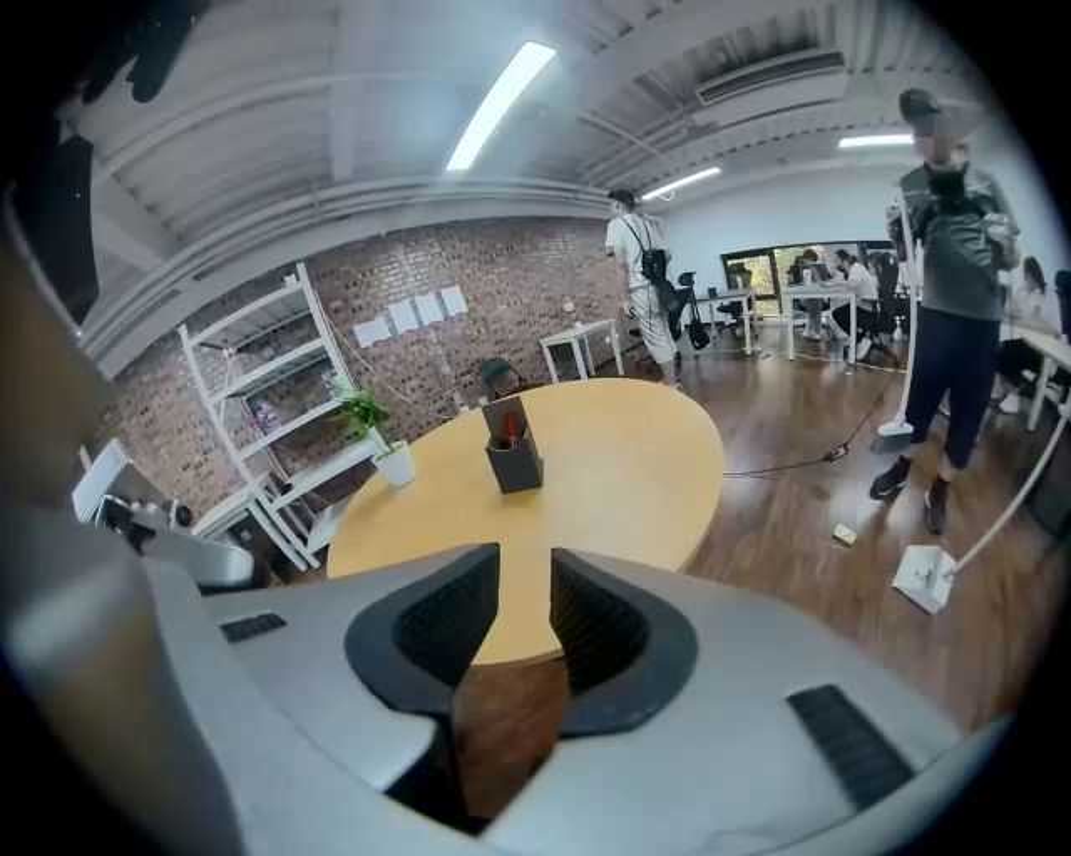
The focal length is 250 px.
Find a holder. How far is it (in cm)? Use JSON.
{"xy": [514, 463], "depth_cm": 45.2}
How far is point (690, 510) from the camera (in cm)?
29.4
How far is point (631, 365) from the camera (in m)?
3.384
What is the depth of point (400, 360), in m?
2.193
